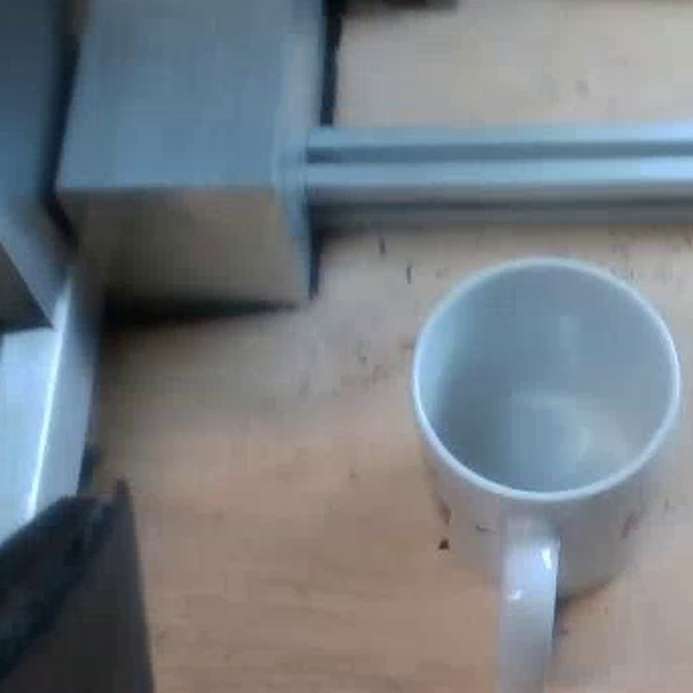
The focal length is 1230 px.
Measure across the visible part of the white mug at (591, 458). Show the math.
Real size ~ 7.7 cm
Edges: (438, 500), (675, 436)
Apparent size = sqrt((675 - 438)**2 + (500 - 436)**2) = 245 px
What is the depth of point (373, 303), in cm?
49.2
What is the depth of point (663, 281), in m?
0.49
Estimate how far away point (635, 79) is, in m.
0.54
